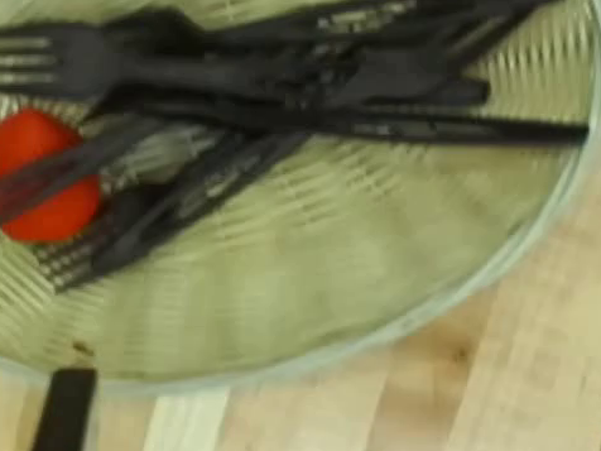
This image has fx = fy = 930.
**Give me the depth of the surface at (344, 341).**
Approx. 28.1 cm

**Give me the depth of the surface at (157, 340).**
Approx. 31.2 cm

**Give me the depth of the surface at (38, 104).**
Approx. 31.4 cm

**Give me the depth of the surface at (313, 359).**
Approx. 28.2 cm

**Give me the depth of the surface at (581, 262).**
Approx. 31.9 cm

